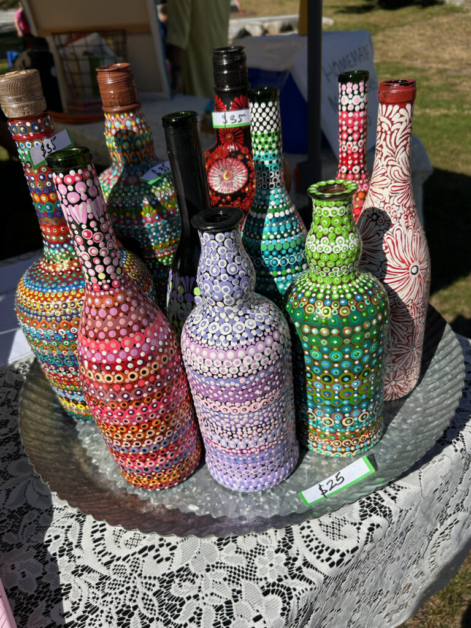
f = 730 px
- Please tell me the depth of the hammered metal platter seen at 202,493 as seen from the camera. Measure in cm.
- Approximately 67.1 cm.
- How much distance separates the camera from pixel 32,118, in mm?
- Approximately 615 mm.
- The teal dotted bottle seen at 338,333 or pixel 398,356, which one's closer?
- The teal dotted bottle seen at 338,333.
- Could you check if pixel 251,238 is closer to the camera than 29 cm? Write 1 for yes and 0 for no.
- 0
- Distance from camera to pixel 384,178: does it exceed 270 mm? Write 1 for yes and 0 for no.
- 1
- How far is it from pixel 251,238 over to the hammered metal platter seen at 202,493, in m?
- Approximately 0.238 m.
